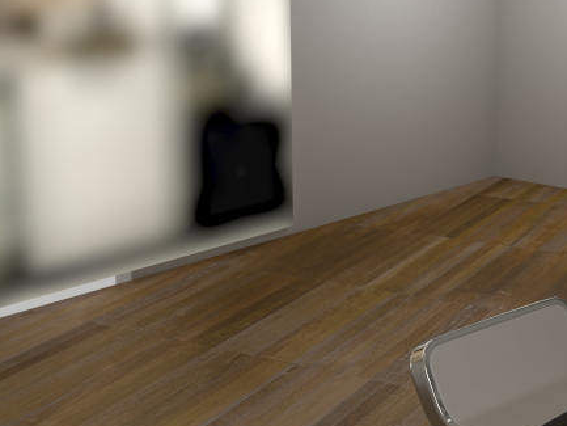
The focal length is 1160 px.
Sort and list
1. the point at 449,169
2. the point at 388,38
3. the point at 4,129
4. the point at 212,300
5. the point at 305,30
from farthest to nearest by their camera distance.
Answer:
the point at 449,169 > the point at 388,38 > the point at 305,30 > the point at 212,300 > the point at 4,129

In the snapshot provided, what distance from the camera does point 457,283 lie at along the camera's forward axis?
4905mm

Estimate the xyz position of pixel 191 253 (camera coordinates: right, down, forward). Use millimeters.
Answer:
(-412, 182, 5223)

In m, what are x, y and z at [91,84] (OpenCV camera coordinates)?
(-0.78, -0.52, 4.68)

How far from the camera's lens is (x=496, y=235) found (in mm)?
5616

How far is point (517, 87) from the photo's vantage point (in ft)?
21.7

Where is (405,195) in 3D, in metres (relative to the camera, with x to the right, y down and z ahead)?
(0.66, -0.09, 6.28)

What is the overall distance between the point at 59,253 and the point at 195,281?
61 cm

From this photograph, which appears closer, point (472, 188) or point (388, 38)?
point (388, 38)

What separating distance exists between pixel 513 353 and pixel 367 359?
2115mm

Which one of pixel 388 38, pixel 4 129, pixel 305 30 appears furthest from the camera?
pixel 388 38

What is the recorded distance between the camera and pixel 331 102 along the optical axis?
5.74 metres

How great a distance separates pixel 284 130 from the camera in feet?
18.1

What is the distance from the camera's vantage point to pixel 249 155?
5.37 m

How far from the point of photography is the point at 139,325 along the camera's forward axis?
14.7ft

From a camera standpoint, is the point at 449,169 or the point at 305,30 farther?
the point at 449,169

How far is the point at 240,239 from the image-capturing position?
5425 millimetres

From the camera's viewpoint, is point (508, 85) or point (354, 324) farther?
point (508, 85)

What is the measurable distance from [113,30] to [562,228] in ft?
7.99

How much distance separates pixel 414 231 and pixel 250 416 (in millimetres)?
2243

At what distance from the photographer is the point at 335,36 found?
5679 mm

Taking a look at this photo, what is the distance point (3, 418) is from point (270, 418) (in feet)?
2.77

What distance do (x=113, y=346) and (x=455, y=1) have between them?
9.98 ft
